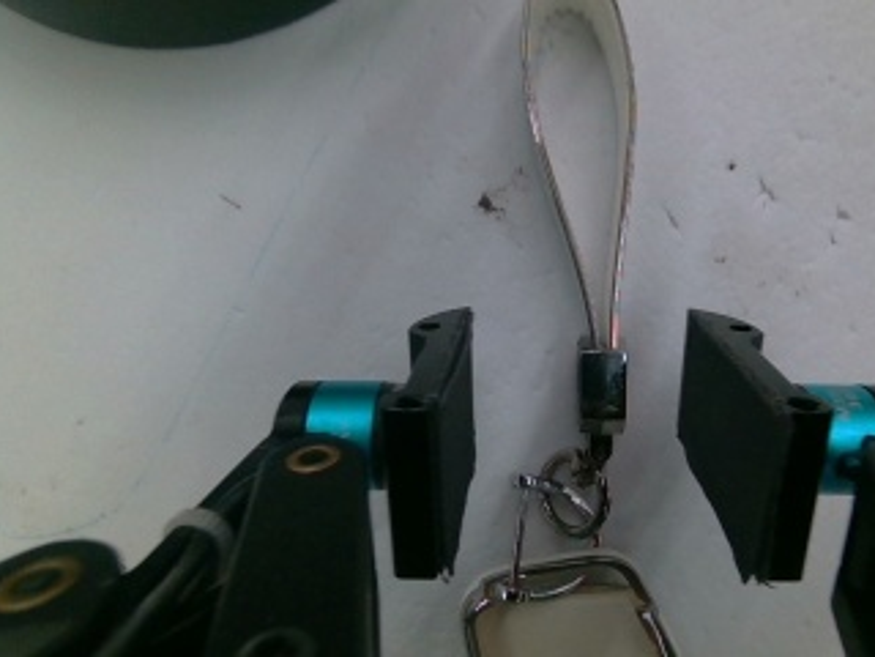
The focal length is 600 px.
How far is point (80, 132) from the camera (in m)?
0.134
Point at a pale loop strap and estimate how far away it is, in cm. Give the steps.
Pixel: (600, 316)
Opposite edges: (544, 177), (634, 169)
Apparent size = sqrt((634 - 544)^2 + (177 - 169)^2) = 90 px
Real size: about 1.9 cm
Depth = focal length * real size / apparent size = 600 * 1.9 / 90 = 12.7 cm
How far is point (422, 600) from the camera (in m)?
0.126
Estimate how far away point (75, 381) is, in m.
0.132
